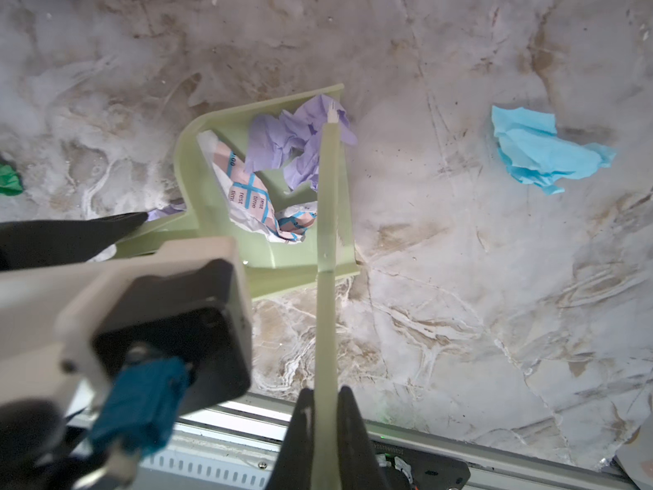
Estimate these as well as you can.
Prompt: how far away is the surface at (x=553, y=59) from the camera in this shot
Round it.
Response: Approx. 19 cm

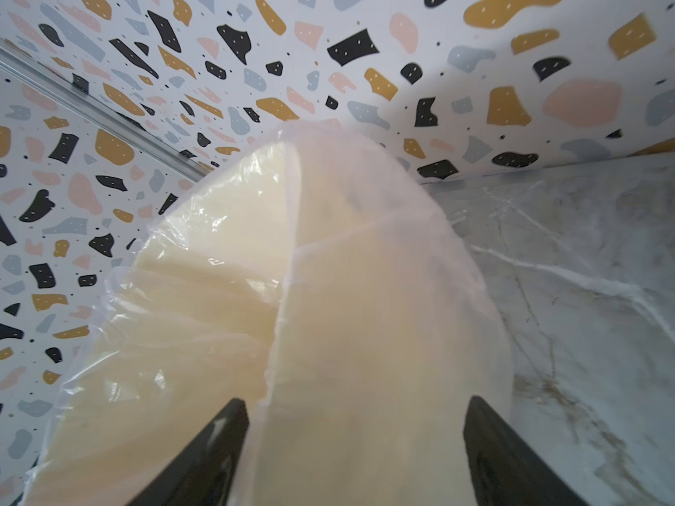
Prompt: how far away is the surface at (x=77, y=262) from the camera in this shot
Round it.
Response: Approx. 58 cm

